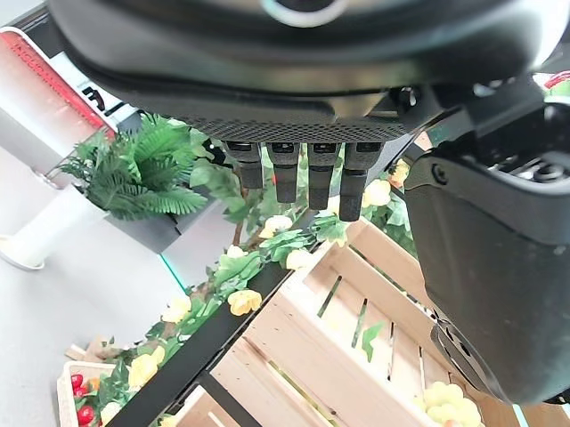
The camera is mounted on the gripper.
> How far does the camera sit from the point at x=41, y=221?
The point at x=41, y=221 sits about 129.4 centimeters away.
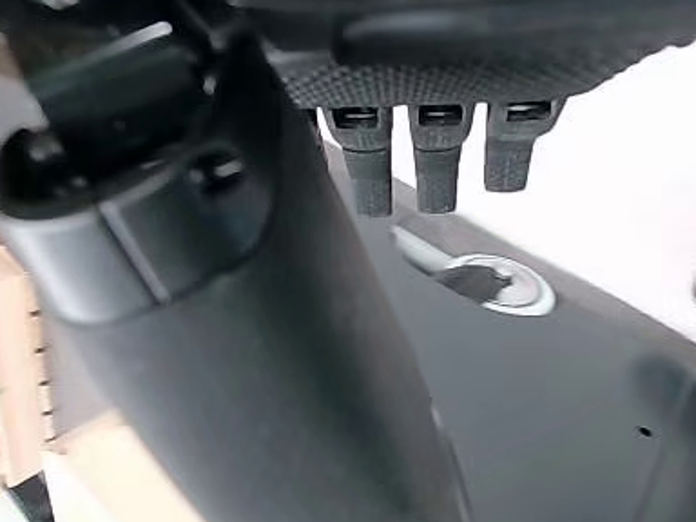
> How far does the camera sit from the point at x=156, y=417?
The point at x=156, y=417 sits about 7.2 centimeters away.
